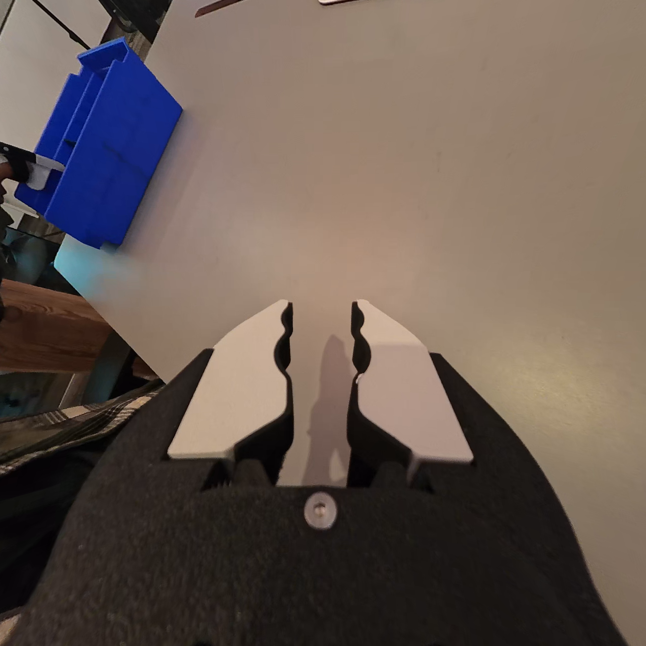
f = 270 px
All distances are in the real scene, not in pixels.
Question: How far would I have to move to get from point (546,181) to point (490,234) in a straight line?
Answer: 4.7 centimeters

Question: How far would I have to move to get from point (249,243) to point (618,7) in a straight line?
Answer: 34.4 centimeters

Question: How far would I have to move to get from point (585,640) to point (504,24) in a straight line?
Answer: 36.6 centimeters

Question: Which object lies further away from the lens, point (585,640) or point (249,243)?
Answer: point (249,243)

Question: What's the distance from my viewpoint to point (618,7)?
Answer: 18.9 centimeters

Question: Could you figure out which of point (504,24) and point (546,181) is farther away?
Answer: point (504,24)

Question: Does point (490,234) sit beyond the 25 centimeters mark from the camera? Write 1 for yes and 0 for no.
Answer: 0

